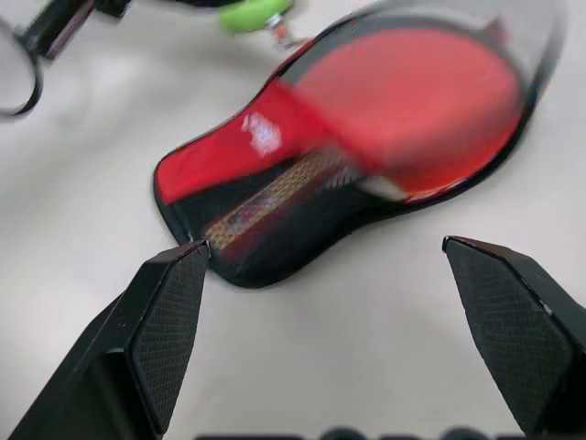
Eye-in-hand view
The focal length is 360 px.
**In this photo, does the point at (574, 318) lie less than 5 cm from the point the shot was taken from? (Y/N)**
N.

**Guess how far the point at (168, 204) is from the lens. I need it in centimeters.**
23.3 cm.

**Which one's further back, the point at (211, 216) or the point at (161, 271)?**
The point at (211, 216).

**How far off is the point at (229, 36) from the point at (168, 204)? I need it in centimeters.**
18.5 cm.

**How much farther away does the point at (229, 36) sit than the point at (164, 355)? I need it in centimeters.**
25.6 cm.

